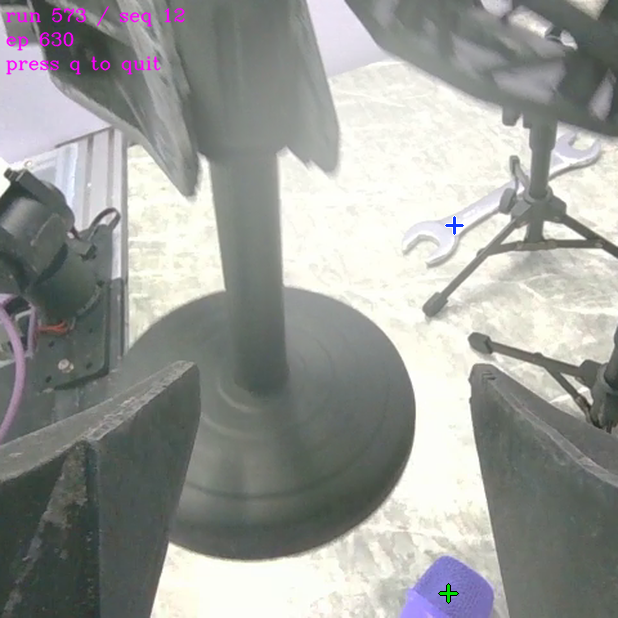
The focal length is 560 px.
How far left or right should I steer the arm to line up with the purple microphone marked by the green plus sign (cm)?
right: 6.0

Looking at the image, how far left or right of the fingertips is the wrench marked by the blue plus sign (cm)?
right: 10.0

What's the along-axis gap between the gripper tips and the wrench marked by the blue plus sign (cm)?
31.9

